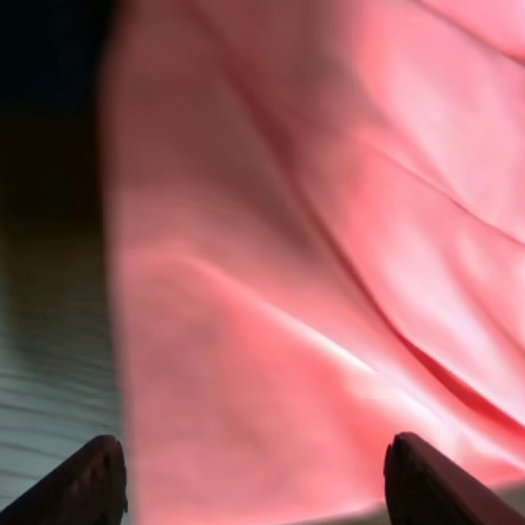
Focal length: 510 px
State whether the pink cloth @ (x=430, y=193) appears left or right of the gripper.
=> Right.
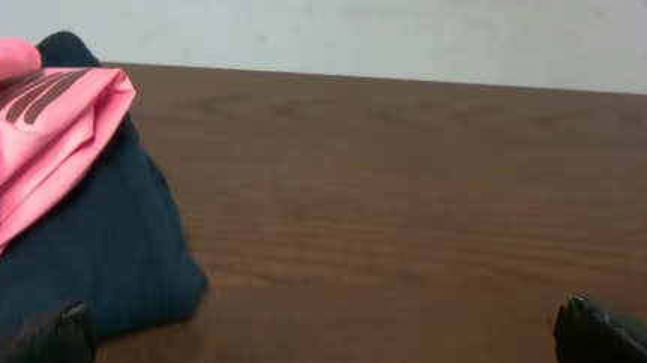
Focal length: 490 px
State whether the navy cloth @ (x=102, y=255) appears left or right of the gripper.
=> Left.
